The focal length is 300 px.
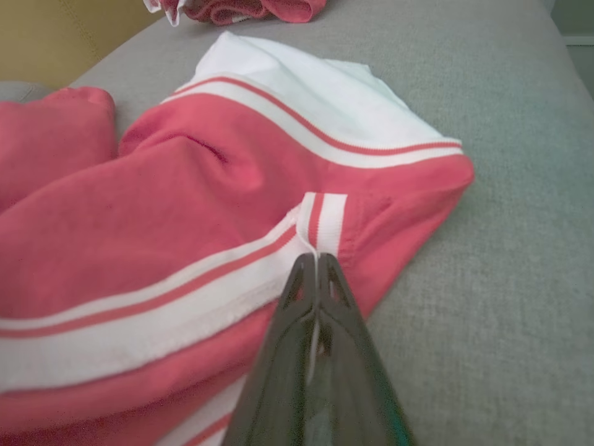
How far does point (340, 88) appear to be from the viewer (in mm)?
145

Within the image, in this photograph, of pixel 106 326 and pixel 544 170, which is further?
pixel 544 170

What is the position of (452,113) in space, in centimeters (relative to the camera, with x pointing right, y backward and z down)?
(8.6, -16.4, -6.1)

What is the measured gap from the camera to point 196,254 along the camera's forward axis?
105 millimetres

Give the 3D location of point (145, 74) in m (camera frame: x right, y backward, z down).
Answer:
(-0.120, -0.248, -0.118)

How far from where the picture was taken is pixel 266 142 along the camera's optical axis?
0.122m

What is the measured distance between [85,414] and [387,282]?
96mm

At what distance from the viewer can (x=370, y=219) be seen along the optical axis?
107 mm

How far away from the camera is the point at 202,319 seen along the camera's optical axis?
0.295 ft

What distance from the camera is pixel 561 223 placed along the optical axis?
11.4cm

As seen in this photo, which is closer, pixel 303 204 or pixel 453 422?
pixel 453 422

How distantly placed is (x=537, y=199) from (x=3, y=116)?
0.255 meters

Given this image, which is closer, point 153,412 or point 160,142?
point 153,412

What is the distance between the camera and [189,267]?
10.0cm

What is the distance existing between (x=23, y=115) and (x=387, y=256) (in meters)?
0.188

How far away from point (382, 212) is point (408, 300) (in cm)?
3.3

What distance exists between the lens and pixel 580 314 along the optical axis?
95mm

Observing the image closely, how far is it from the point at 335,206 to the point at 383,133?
4.4 cm

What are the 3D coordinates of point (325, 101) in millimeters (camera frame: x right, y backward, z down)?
(13, -141, -56)

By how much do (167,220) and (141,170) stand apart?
0.021 meters

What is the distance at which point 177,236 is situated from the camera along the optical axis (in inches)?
4.26
